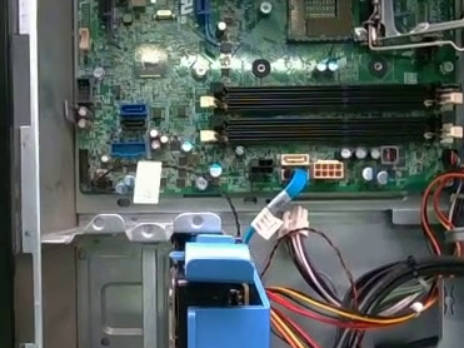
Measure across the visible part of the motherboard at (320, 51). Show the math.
Physical span: about 24.2 cm
Endpoints: (76, 51), (455, 51)
Span in the image = 455 - 76 = 379 px
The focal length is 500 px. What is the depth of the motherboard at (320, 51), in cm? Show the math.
Distance = focal length * physical span / span in the image = 500 * 24.2 / 379 = 31.9 cm
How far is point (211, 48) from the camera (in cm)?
31.8
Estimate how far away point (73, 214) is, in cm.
31.6
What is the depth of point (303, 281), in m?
0.32
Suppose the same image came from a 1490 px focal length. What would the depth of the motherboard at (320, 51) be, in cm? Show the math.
Distance = focal length * physical span / span in the image = 1490 * 24.2 / 379 = 95.1 cm
